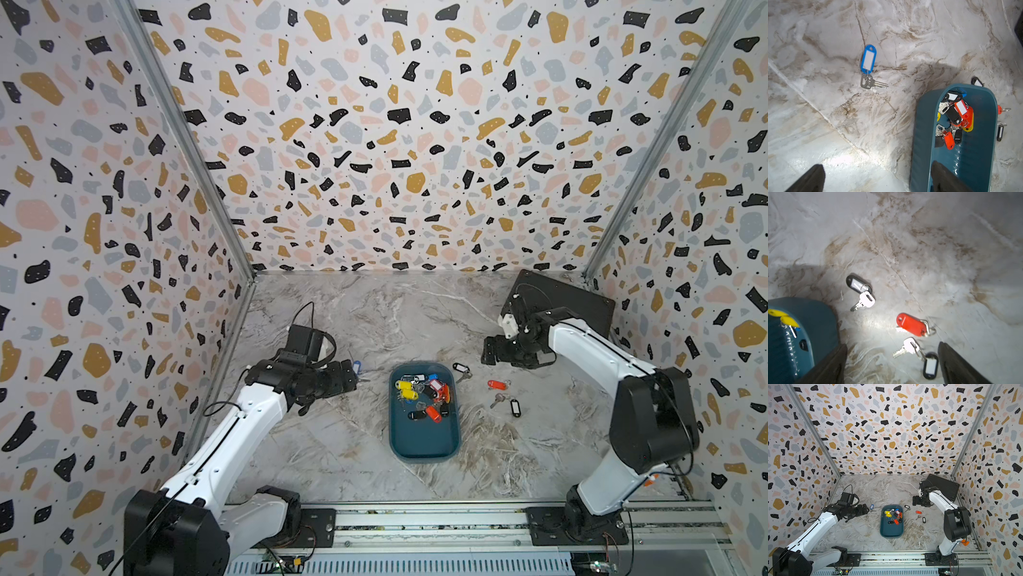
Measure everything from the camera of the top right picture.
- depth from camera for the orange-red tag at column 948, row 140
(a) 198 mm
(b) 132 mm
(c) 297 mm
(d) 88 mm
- c
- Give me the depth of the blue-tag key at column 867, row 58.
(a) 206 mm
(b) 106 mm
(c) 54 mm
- a
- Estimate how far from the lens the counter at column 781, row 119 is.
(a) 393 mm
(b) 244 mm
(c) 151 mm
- c
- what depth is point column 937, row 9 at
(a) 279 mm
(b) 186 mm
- a
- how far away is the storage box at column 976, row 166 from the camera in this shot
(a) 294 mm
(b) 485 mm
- a
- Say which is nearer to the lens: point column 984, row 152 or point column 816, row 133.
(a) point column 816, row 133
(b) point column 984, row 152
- a
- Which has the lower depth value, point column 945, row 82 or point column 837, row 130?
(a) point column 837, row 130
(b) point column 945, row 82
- a
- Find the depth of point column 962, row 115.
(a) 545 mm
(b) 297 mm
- b
